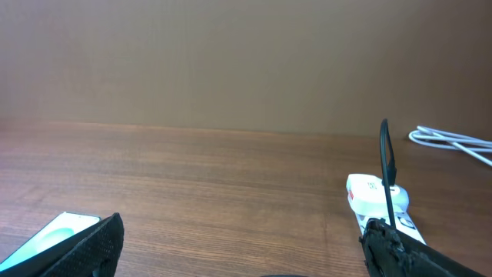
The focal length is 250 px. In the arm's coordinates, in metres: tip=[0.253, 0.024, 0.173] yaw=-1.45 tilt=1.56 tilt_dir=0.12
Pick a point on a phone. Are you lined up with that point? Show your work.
Phone: at (69, 223)
Going straight down, the gripper lands: below the picture
Offset right in the picture ≈ -0.239 m
Offset up in the picture ≈ 0.186 m
Picture right, in the arm's axes = (cos(yaw), sin(yaw)) = (cos(-1.45), sin(-1.45)) = (0.121, -0.993)
Picture up, in the arm's axes = (-sin(yaw), cos(yaw)) = (0.993, 0.121)
Move = offset right × picture right + offset up × picture up = -0.239 × (0.121, -0.993) + 0.186 × (0.993, 0.121) = (0.156, 0.260) m
Target = tip + move = (0.253, 0.024) + (0.156, 0.260) = (0.409, 0.284) m
Length of the move = √(0.156² + 0.260²) = 0.303 m
Lined up (within 0.02 m)? 0.303 ≥ 0.02, so no
